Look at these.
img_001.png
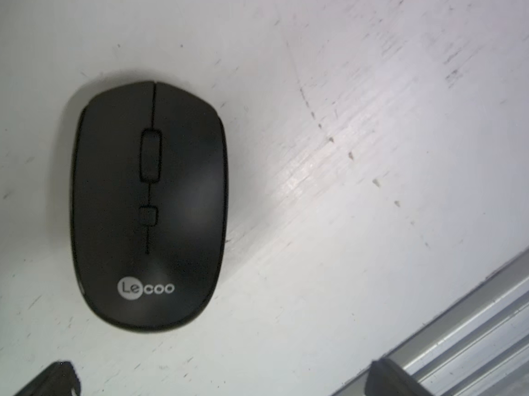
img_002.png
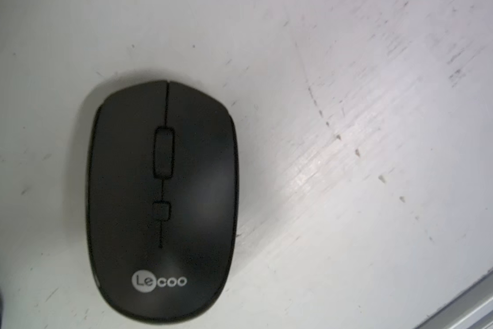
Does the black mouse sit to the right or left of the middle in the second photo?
Left.
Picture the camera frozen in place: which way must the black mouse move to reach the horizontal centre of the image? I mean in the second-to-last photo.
Right.
